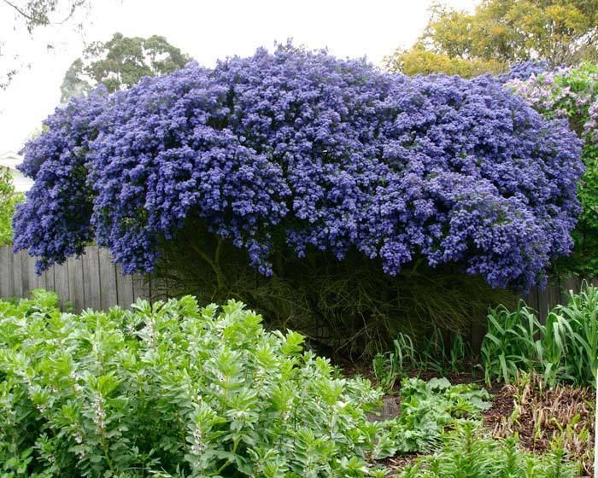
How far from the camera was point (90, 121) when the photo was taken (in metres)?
6.63

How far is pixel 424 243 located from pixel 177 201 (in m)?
1.98

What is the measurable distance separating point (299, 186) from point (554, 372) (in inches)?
92.7

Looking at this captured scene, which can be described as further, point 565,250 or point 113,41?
point 113,41

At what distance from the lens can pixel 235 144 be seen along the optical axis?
219 inches

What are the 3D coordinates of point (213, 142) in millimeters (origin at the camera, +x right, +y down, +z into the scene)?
(-671, -766, 5547)

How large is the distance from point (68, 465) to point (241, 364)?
2.30 feet

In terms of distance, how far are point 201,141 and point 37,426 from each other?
3362 mm

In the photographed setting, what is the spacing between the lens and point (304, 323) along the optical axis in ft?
21.2

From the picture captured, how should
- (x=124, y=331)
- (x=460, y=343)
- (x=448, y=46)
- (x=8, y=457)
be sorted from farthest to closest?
1. (x=448, y=46)
2. (x=460, y=343)
3. (x=124, y=331)
4. (x=8, y=457)

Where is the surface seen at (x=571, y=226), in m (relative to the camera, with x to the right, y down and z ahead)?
(2.53, -0.11, 6.51)

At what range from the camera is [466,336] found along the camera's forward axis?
6.84 m

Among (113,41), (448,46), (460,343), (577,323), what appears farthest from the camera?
(113,41)

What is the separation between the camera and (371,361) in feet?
20.9

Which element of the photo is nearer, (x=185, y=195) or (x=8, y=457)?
(x=8, y=457)

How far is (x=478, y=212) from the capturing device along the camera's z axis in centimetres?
550

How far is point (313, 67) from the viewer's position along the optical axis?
611cm

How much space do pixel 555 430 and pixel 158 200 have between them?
10.7ft

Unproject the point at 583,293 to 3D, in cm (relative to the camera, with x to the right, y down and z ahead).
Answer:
(222, 42, 549)

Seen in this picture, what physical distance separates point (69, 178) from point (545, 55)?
58.1ft

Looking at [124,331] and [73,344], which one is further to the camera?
[124,331]

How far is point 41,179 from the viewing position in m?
6.68

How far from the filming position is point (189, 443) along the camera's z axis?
2.47 metres
